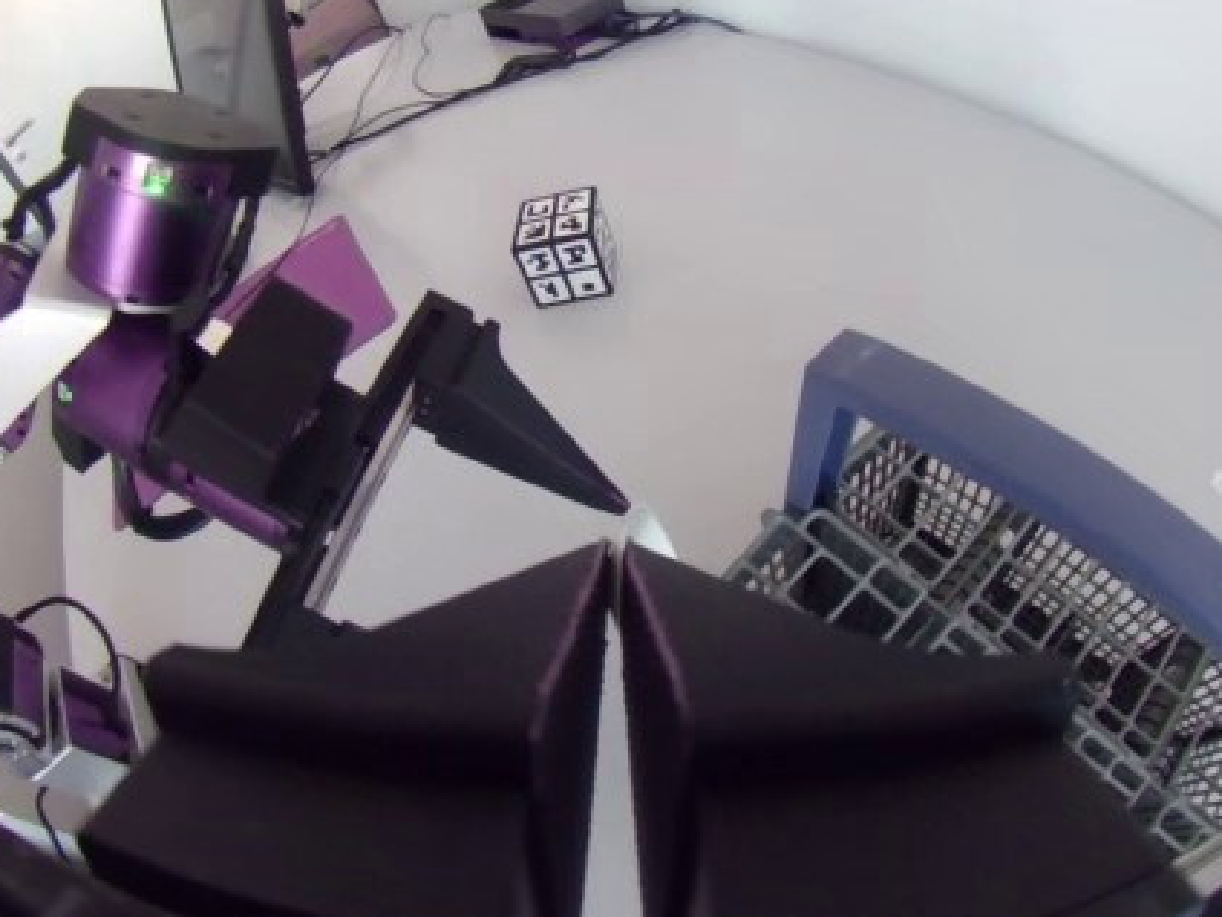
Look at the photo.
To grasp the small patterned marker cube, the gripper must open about 68 millimetres.
